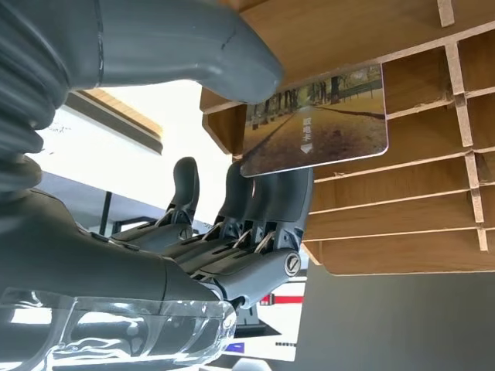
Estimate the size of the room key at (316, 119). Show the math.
Physical span ≈ 5.7 cm
Edge pixels: (244, 131), (385, 108)
Span in the image = √((385 − 244)² + (131 − 108)²) = 143 px
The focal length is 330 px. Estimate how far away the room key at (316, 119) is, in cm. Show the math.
Depth = focal length × physical span / span in the image = 330 × 5.7 / 143 = 13.2 cm
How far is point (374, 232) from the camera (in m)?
0.20
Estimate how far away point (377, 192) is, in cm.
17.9
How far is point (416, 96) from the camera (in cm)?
13.1
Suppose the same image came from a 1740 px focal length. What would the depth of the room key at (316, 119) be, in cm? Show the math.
Depth = focal length × physical span / span in the image = 1740 × 5.7 / 143 = 69.4 cm
